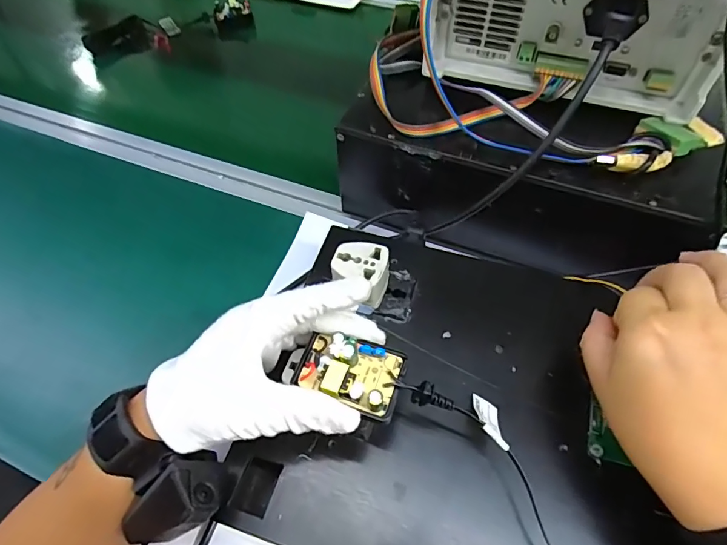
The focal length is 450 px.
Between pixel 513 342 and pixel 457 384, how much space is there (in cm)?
5.3

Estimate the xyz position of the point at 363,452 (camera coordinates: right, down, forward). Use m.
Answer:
(0.000, 0.113, 0.279)

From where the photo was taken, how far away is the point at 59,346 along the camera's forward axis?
0.444m

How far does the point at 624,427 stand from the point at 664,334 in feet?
0.172

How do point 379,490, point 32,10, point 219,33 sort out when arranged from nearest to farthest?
point 379,490 → point 219,33 → point 32,10

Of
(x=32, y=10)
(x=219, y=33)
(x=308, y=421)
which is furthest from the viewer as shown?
(x=32, y=10)

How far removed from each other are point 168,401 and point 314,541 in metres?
0.115

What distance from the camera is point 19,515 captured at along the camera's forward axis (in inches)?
10.63

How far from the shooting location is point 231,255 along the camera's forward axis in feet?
2.094

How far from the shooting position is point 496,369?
0.305m

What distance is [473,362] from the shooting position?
309 millimetres

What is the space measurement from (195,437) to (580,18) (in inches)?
15.21

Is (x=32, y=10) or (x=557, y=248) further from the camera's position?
(x=32, y=10)

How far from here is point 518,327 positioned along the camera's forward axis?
31.9 centimetres

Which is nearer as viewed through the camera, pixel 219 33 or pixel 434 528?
pixel 434 528

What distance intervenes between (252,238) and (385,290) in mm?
363

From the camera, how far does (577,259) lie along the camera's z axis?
389 mm

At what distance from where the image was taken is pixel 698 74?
0.327 metres

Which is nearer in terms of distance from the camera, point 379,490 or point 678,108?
point 379,490

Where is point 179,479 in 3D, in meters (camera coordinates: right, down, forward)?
(-0.097, 0.109, 0.235)

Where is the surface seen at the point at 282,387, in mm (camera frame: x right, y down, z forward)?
(-43, 61, 236)

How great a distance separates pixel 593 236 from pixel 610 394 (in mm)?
178

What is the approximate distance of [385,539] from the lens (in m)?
0.250
